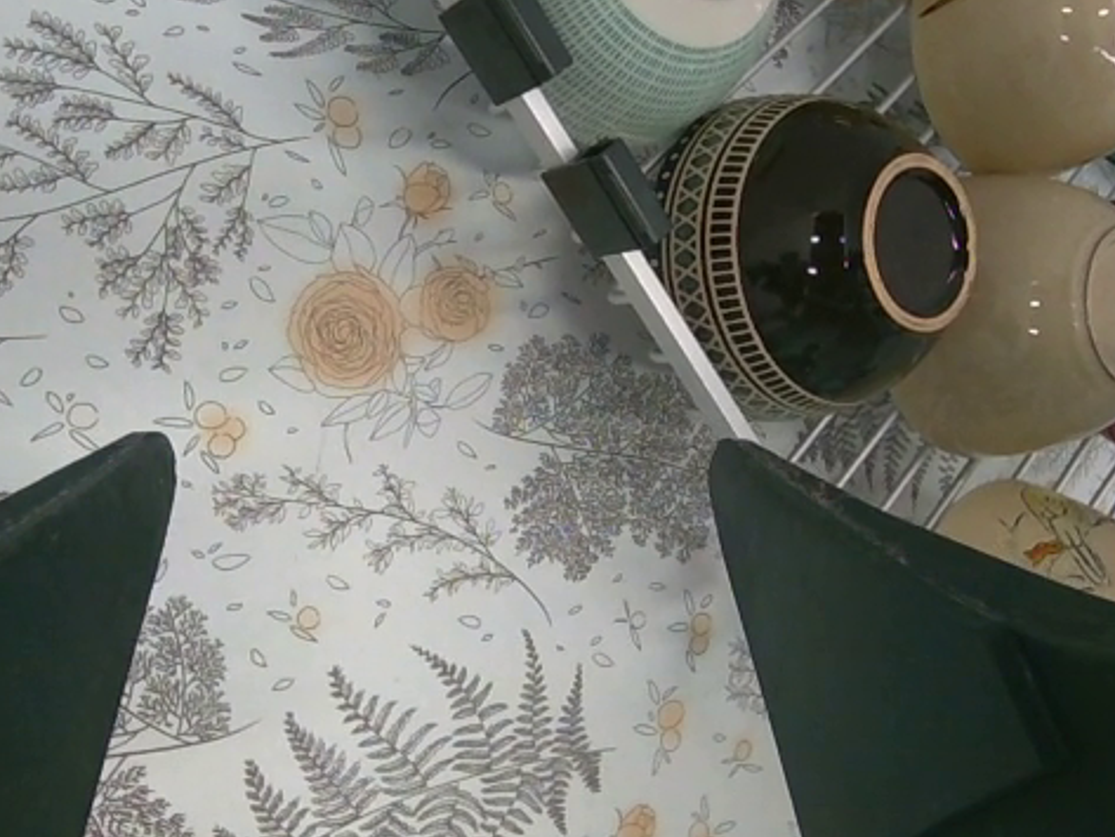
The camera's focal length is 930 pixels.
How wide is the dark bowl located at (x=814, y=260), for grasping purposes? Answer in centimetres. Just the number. 8.7
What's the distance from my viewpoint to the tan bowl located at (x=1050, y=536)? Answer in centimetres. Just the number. 33.9
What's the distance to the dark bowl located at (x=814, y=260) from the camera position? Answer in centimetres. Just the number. 26.4
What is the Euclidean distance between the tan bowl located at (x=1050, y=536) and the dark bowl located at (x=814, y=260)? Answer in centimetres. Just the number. 16.9
